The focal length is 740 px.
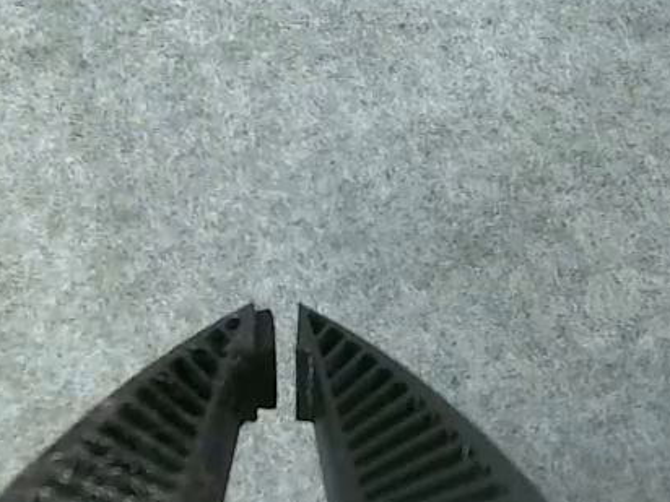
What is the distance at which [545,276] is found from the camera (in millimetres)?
189

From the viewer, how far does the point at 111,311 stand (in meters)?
0.198

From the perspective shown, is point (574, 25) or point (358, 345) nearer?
point (358, 345)

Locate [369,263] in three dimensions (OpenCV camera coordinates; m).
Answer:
(0.009, 0.003, 0.194)

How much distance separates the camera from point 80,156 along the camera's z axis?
0.683 feet

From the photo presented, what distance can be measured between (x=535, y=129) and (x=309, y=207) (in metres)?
0.064

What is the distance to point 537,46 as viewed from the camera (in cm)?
20.3

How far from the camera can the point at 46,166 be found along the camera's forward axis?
0.684ft

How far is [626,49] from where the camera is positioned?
0.200m

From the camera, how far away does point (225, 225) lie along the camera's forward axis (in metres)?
0.200

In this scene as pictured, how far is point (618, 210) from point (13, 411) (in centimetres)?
16.5

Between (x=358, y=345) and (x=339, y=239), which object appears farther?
(x=339, y=239)

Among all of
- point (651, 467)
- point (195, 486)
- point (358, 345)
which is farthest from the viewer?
point (651, 467)

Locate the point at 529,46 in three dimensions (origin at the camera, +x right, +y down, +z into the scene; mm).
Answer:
(53, -56, 203)

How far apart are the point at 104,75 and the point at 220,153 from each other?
0.142 ft

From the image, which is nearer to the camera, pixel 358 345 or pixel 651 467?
pixel 358 345

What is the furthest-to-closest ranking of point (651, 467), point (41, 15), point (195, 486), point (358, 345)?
point (41, 15) → point (651, 467) → point (358, 345) → point (195, 486)

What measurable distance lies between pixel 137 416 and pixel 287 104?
122mm

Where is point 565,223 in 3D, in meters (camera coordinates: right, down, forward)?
(0.059, -0.007, 0.192)

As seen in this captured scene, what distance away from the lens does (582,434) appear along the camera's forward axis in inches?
7.13

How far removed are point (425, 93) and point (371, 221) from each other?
39 millimetres

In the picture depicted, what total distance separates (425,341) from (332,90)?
7.4cm

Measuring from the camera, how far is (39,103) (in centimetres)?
21.2
